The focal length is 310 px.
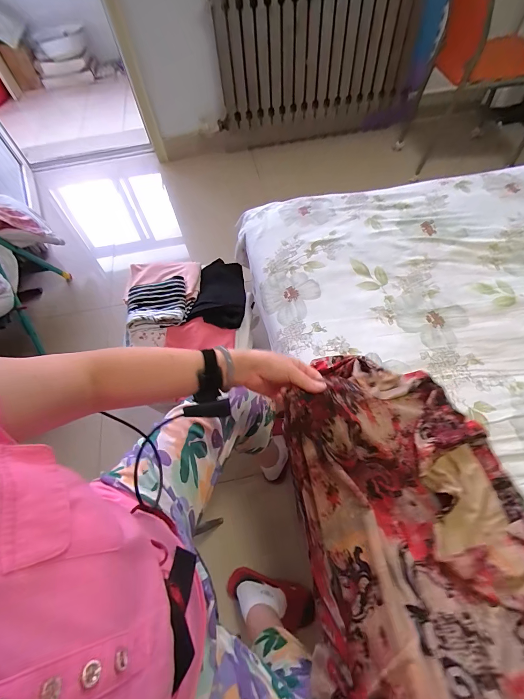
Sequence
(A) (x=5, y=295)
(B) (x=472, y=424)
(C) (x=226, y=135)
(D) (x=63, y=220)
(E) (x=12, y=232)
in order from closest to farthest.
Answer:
(B) (x=472, y=424), (A) (x=5, y=295), (E) (x=12, y=232), (C) (x=226, y=135), (D) (x=63, y=220)

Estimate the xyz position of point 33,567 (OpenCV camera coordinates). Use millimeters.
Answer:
(-145, 139, 198)

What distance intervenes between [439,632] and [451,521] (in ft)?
0.491

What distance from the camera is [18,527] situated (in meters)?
0.203

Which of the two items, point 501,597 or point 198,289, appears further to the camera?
point 198,289

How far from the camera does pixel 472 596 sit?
1.326ft

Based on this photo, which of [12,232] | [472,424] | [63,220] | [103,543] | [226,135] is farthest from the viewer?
[63,220]

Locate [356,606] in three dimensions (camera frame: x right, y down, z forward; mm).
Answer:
(123, 334, 406)

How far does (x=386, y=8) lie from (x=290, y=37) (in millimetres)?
459

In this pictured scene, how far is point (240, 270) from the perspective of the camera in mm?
978

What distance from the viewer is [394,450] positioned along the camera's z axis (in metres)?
0.490

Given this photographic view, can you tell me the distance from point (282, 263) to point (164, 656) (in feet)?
2.256

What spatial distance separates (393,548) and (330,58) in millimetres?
2090

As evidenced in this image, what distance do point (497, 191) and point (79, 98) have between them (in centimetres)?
259.2

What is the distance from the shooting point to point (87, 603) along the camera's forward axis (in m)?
0.214

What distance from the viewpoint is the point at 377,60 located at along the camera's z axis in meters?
1.597

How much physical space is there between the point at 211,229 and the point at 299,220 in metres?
1.057

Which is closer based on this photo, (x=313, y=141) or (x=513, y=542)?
(x=513, y=542)

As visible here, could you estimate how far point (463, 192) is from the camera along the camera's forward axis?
863 mm

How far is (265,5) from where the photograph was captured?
1.384m

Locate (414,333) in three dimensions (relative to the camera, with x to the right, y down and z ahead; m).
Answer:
(0.323, -0.035, 0.660)

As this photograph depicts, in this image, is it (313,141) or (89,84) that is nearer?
(313,141)

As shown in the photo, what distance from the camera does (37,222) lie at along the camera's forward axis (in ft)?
3.845
